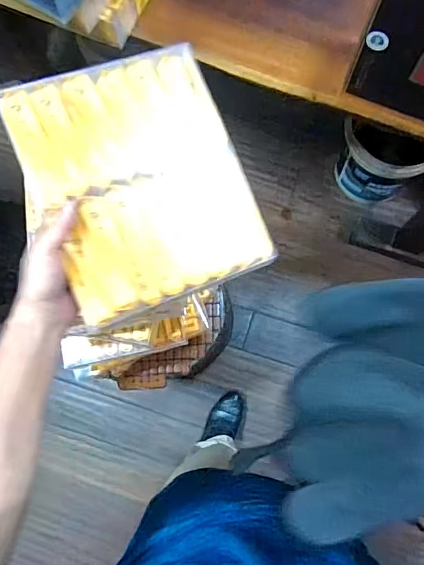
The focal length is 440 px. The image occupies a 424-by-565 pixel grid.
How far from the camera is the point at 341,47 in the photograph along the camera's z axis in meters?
0.73

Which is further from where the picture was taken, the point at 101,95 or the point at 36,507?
the point at 36,507

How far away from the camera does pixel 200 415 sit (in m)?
1.36

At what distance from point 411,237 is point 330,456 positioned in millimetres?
1218

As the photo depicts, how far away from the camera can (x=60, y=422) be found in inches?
50.36

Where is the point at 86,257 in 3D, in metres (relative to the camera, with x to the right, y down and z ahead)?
(-0.133, -0.027, 0.476)

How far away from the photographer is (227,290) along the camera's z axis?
1344 millimetres

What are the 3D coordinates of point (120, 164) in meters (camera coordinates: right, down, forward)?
(-0.102, -0.133, 0.504)

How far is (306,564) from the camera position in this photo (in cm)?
32.5

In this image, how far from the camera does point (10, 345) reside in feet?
1.38

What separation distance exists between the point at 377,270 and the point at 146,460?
0.96 m

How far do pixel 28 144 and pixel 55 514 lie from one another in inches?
44.09

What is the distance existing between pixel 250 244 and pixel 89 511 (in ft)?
3.58

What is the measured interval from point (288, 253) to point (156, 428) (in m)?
0.73

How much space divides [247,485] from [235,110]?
114.3 centimetres

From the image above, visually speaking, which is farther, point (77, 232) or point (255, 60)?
point (255, 60)

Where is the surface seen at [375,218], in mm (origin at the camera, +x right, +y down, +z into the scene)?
(535, -211, 1401)

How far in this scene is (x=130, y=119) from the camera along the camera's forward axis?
507mm

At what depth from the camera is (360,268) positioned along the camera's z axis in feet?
4.83

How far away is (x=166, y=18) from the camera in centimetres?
77.4

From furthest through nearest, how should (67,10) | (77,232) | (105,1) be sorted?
1. (105,1)
2. (67,10)
3. (77,232)

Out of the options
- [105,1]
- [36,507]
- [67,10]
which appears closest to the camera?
[67,10]
